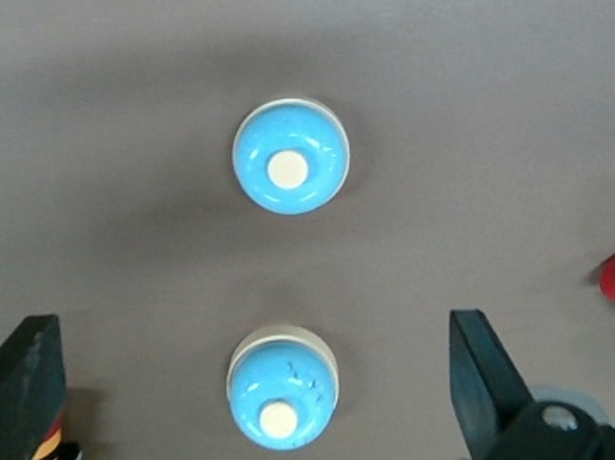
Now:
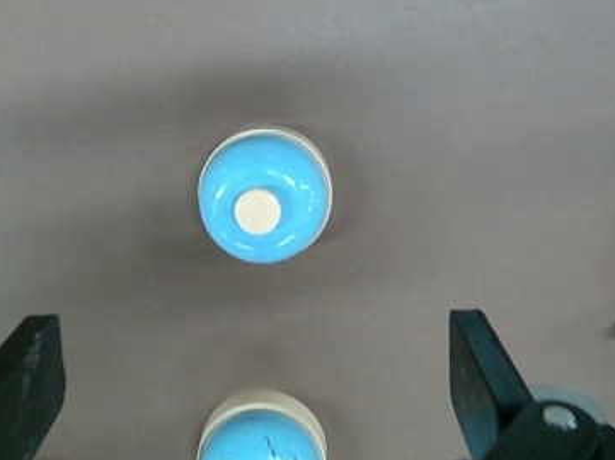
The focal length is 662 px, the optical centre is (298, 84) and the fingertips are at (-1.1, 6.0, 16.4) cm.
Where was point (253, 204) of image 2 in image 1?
[284, 163]
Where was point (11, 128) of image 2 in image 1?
[67, 95]
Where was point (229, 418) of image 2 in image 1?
[256, 346]
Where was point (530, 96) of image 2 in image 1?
[524, 75]
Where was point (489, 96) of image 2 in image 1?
[489, 74]
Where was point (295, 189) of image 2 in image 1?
[319, 152]
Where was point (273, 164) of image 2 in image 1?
[300, 129]
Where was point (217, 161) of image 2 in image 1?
[251, 126]
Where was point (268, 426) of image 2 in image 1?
[290, 354]
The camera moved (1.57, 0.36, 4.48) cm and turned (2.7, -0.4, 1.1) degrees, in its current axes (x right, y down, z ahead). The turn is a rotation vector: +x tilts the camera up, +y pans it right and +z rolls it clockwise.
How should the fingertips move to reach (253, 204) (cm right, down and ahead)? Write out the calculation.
In image 1: (284, 163)
Lens distortion: small
Without the rotation = (284, 163) rotated by (-2.7, 0.4, -1.1) degrees = (290, 195)
Parallax in x = 290 - 253 = 37 px
Pixels from centre = 290 - 298 = -8 px
Depth = (focal length * move right - pixels from centre * move ahead) / parallax = (662 * 1.57 - (-8) * 4.48) / 37 = (1039.34 - (-35.84)) / 37 = 1075.18 / 37 = 29.1 cm
Right of the camera = (x - centre x) * depth / focal length = (253 - 298) * 29.1 / 662 = -2.0 cm
Down from the camera = (y - centre y) * depth / focal length = (204 - 84) * 29.1 / 662 = 5.3 cm
Offset = (right, down, depth) - fingertips = (-2.0, 5.3, 29.1) - (-1.1, 6.0, 16.4) = (-0.9, -0.7, 12.7) cm
If I closed now, would that point be between the fingertips? no
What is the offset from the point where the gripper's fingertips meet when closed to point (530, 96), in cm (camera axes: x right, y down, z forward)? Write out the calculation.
In image 1: (524, 75)
Lens distortion: small
Without the rotation = (524, 75) rotated by (-2.7, 0.4, -1.1) degrees = (529, 102)
Parallax in y = 102 - 96 = 6 px, too small to triangulate
Depth by eye ≈ 31.4 cm
Right of the camera = (x - centre x) * depth / focal length = (530 - 298) * 31.4 / 662 = 11.0 cm
Down from the camera = (y - centre y) * depth / focal length = (96 - 84) * 31.4 / 662 = 0.6 cm
Offset = (right, down, depth) - fingertips = (11.0, 0.6, 31.4) - (-1.1, 6.0, 16.4) = (12.1, -5.4, 15.0) cm
If I closed now, would that point be between the fingertips? no
